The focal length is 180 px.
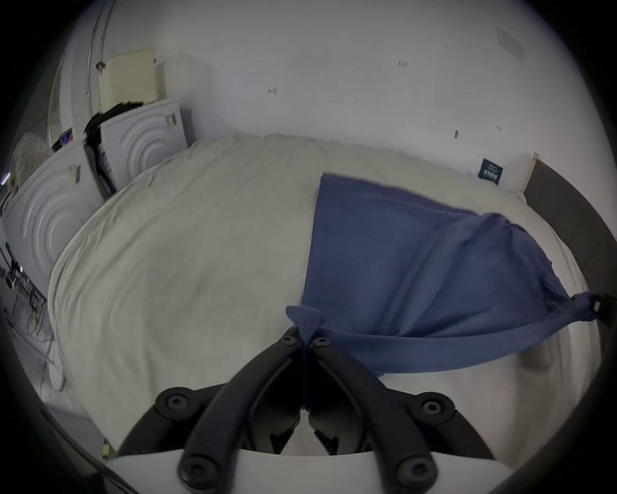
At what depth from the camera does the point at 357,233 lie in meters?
0.225

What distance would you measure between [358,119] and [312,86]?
0.287 metres

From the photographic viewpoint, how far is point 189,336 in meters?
0.146

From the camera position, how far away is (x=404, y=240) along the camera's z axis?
0.216 m

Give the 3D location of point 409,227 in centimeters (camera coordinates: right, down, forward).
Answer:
(14.1, -2.9, 23.0)

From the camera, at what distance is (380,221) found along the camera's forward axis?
0.238 metres

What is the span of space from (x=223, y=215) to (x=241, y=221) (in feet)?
0.137

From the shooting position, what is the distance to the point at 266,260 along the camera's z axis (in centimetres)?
22.0

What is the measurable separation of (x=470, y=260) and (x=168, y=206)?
548 mm

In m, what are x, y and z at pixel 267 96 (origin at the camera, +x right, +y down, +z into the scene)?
(-0.223, -0.810, 0.745)

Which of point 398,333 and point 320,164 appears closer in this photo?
point 398,333

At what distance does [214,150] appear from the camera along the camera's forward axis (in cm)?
62.4

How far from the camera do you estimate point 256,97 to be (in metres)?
0.756

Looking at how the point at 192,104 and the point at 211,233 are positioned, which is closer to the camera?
the point at 211,233

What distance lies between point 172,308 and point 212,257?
3.33 inches

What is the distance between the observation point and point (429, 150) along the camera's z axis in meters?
0.727

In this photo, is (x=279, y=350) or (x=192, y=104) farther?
(x=192, y=104)

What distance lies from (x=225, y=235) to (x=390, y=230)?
23.2 centimetres

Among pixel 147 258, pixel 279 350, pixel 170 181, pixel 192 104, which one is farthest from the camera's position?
pixel 192 104

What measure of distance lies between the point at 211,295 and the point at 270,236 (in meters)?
0.111

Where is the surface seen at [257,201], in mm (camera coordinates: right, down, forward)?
(-91, -83, 313)

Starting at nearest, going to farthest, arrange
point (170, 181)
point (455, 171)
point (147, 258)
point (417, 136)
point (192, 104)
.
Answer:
point (147, 258) < point (170, 181) < point (455, 171) < point (417, 136) < point (192, 104)

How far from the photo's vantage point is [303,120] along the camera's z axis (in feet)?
2.648
